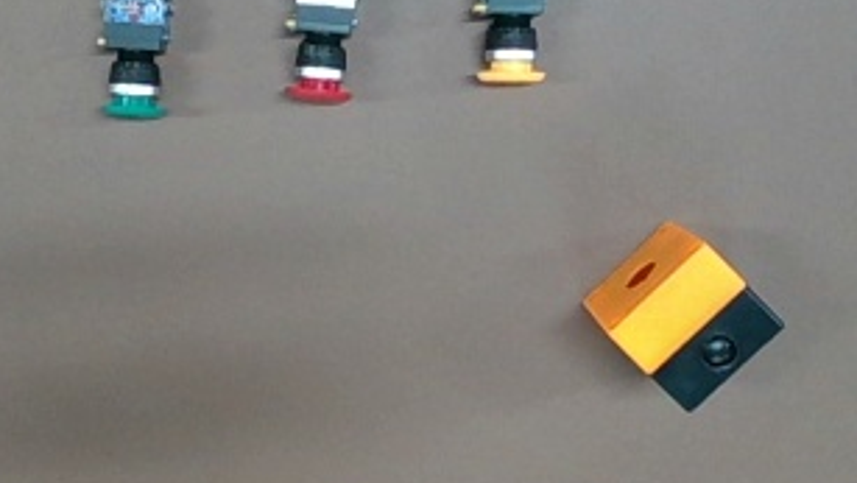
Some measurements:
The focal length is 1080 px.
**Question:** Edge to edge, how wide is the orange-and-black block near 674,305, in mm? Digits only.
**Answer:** 89

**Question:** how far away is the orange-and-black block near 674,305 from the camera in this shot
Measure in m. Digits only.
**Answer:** 0.578

